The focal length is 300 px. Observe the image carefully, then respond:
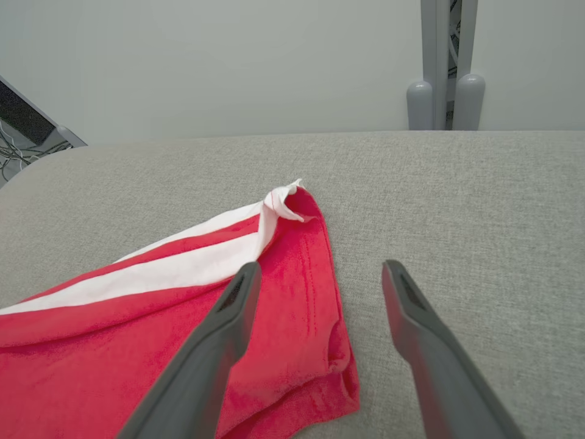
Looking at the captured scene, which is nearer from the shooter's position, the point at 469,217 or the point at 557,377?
the point at 557,377

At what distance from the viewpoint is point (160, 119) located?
75.0 cm

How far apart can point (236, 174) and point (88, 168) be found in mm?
239

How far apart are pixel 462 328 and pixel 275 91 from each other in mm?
532

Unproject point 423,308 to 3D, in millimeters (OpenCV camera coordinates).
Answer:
(37, 25, 81)

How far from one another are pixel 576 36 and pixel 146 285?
1.753 feet

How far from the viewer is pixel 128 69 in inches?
25.67

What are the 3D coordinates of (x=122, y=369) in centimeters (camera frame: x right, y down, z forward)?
(-9.8, 8.7, 17.3)

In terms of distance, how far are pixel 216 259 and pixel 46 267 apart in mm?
201

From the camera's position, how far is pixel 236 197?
249mm

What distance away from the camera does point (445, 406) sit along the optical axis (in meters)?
0.06

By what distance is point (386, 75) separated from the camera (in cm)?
46.8

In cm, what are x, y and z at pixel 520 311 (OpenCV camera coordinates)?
(10.6, 4.2, 12.7)

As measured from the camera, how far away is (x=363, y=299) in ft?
0.52

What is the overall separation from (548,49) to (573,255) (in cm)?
37.9

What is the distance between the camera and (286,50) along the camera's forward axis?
0.49m

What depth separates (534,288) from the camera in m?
0.13

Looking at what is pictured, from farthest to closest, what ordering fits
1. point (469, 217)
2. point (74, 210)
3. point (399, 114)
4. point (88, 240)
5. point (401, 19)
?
point (399, 114) > point (401, 19) > point (74, 210) > point (88, 240) > point (469, 217)

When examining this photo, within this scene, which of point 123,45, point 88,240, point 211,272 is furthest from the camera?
point 123,45

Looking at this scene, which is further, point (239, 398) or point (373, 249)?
point (373, 249)

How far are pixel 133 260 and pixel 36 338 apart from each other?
0.07 m

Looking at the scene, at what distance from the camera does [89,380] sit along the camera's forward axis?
175 millimetres

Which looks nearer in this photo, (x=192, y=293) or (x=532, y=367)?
(x=532, y=367)
